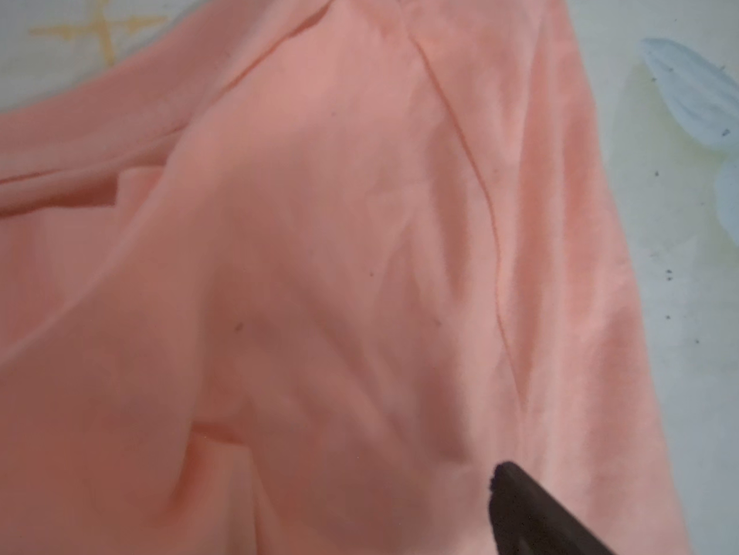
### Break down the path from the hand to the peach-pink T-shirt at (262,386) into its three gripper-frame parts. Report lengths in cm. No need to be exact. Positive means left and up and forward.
[1, 2, 2]

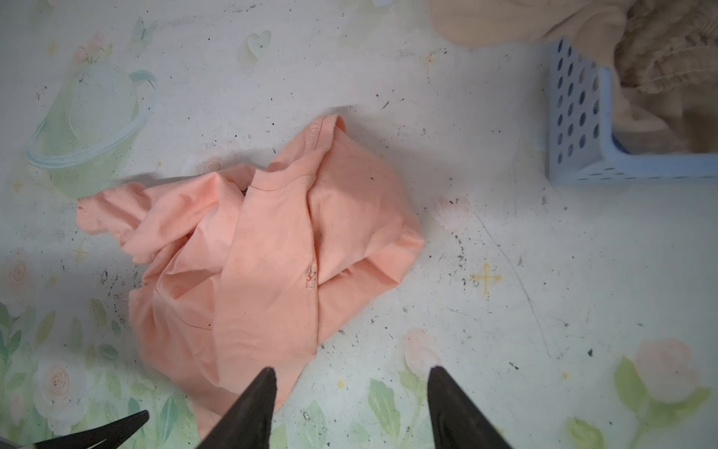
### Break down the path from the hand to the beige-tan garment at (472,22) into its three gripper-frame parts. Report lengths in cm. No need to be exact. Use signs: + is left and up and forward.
[-8, 13, 14]

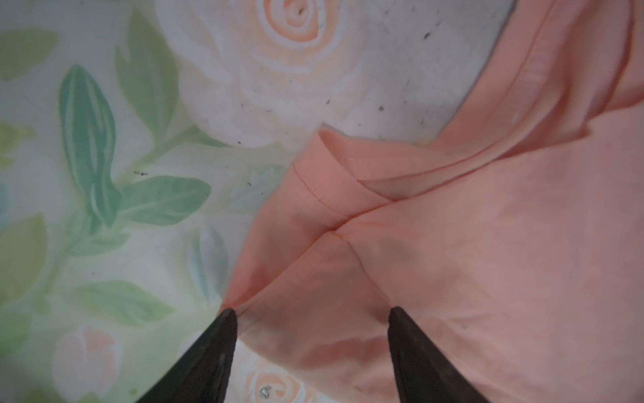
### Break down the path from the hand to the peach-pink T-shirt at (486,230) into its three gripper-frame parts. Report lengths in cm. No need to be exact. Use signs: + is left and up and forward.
[-8, 3, 2]

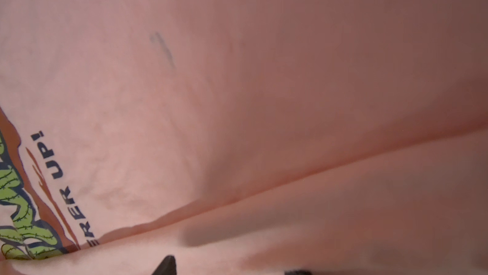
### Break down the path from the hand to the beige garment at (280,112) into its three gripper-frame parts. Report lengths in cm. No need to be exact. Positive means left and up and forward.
[-2, 6, 1]

